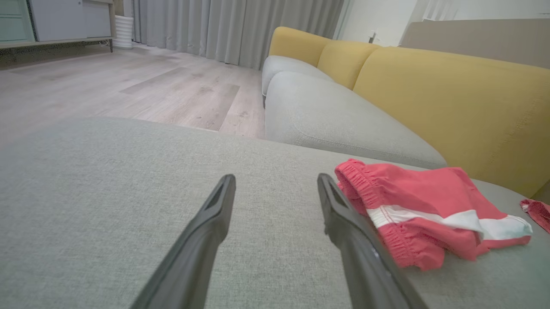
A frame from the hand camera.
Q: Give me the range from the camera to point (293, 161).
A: 33.8 centimeters
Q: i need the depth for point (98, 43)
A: 239.1 centimeters
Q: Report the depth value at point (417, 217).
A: 19.1 centimeters
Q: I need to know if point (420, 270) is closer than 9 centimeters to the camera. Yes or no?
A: no
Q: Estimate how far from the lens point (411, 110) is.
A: 94.2 centimeters
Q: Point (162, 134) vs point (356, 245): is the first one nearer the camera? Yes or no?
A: no
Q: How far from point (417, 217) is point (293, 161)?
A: 18.6 centimeters
